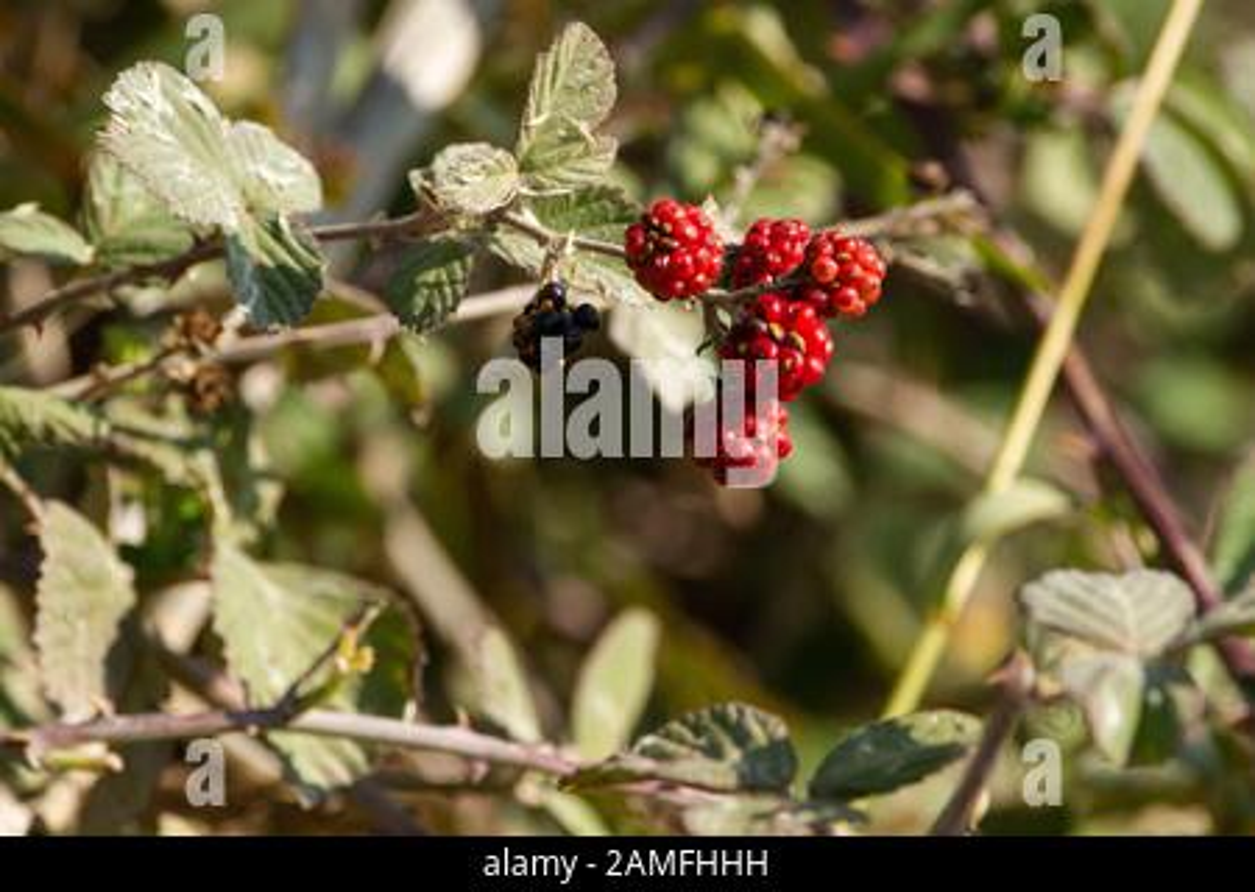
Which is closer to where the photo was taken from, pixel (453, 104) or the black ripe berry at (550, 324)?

black ripe berry at (550, 324)

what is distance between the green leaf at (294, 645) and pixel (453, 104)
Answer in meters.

0.162

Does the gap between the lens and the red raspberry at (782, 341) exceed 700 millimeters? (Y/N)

N

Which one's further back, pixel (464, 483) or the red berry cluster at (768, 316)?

pixel (464, 483)

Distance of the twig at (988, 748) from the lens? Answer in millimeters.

465

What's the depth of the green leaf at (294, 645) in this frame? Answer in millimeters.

494

